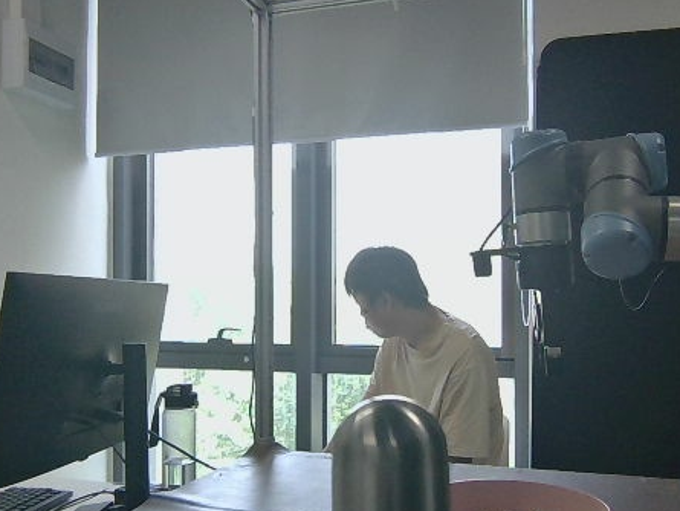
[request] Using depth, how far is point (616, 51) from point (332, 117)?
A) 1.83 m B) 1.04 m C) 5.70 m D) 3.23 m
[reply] B
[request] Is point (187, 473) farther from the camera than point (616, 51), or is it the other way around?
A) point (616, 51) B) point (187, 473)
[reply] A
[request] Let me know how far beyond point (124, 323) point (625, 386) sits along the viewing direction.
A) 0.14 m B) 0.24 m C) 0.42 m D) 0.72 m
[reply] D
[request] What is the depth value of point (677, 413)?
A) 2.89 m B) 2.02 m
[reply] B
